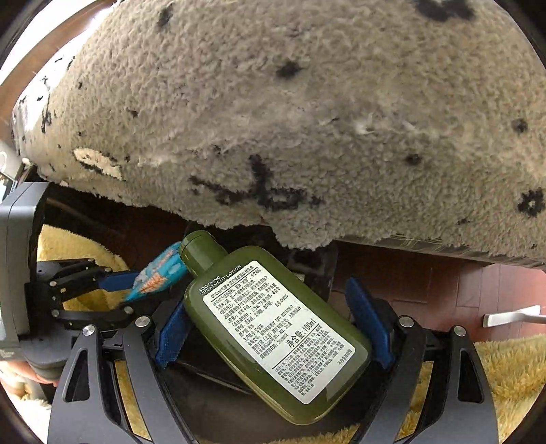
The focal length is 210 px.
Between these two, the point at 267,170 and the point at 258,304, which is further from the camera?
the point at 267,170

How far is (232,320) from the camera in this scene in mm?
75

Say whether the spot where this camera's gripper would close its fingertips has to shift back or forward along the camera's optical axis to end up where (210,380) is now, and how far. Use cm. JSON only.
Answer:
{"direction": "forward", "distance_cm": 7.7}

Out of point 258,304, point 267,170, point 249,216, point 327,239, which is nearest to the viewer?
point 258,304

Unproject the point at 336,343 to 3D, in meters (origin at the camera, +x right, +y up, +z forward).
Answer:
(0.025, -0.046, 0.070)

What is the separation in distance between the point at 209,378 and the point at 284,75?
0.304m

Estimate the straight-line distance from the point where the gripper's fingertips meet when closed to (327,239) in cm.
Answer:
4.7

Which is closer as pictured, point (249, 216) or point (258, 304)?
point (258, 304)

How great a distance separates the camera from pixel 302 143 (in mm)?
90

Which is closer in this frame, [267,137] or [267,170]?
[267,137]

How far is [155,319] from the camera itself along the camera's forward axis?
7.5 cm

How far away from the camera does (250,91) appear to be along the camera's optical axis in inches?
2.84

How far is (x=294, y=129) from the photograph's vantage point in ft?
0.277

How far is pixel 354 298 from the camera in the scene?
97 mm

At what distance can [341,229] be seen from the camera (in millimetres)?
136

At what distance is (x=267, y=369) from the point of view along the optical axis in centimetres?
6.3

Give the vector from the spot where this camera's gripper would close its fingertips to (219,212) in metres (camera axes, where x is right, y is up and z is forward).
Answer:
(-0.050, 0.047, 0.060)

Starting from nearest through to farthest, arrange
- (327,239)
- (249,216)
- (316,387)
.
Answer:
(316,387)
(327,239)
(249,216)

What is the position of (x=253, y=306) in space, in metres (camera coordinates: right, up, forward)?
(-0.007, -0.033, 0.079)

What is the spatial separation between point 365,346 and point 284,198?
0.094m

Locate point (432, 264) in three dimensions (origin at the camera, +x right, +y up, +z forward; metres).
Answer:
(0.373, -0.092, 0.378)

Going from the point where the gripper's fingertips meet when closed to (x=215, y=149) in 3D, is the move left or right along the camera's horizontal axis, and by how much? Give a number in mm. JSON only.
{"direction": "left", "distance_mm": 33}

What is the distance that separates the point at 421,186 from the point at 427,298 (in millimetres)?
430

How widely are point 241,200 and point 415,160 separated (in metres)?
0.122

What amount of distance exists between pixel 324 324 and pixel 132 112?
5.96 inches

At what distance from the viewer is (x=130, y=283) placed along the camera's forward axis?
6.33 inches

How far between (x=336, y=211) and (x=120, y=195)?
0.266 m
